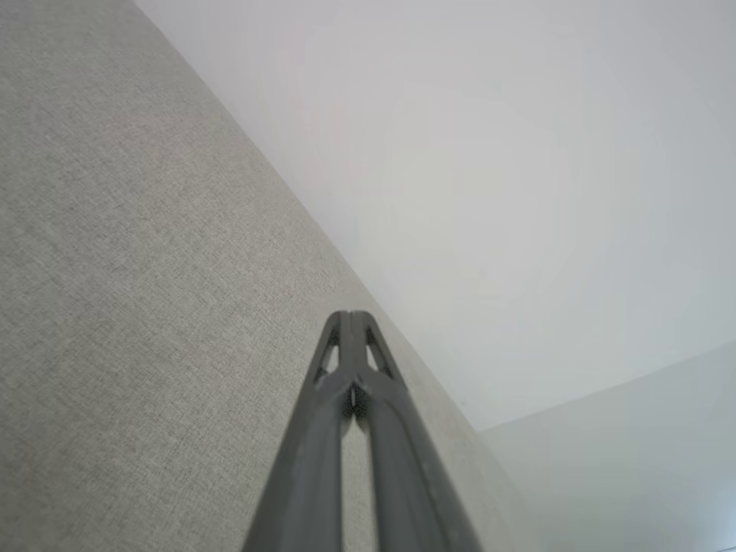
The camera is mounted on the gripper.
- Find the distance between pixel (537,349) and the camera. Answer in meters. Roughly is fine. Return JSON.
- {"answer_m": 0.75}
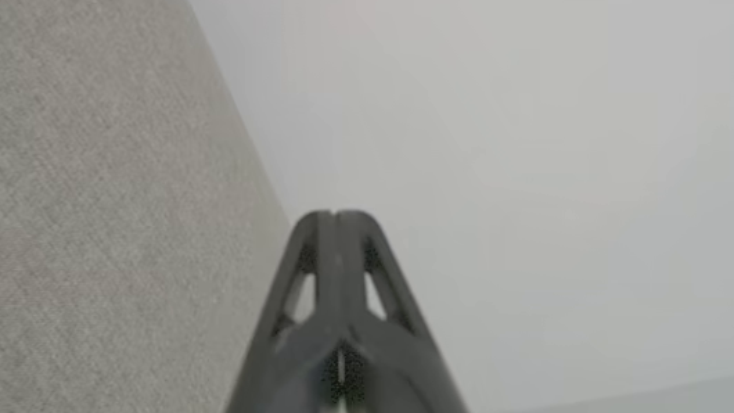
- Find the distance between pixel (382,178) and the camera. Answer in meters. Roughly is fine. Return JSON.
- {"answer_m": 0.69}
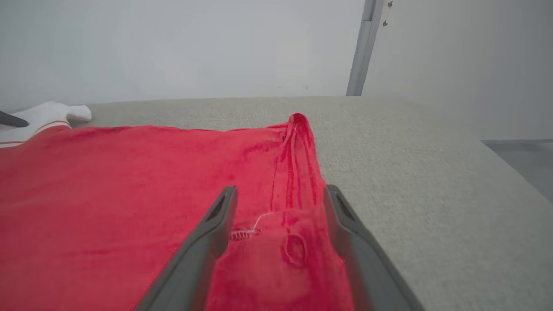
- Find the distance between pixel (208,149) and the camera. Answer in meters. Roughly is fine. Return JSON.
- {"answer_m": 0.22}
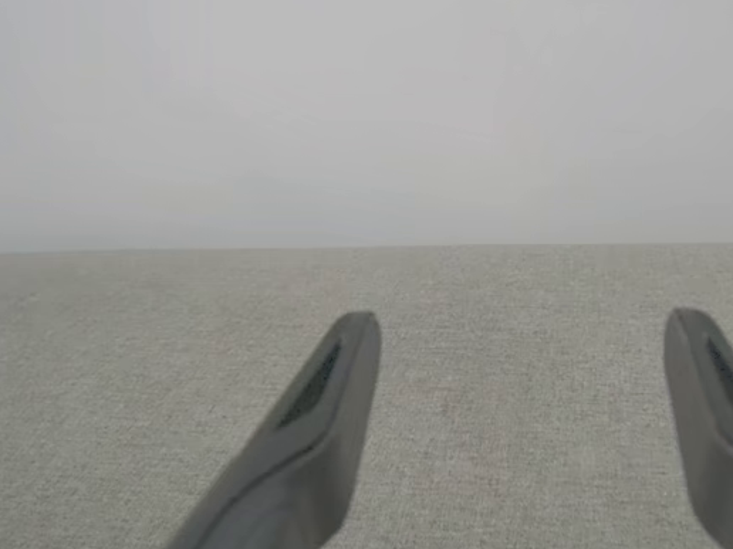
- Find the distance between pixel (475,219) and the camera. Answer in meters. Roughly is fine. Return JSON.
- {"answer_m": 0.59}
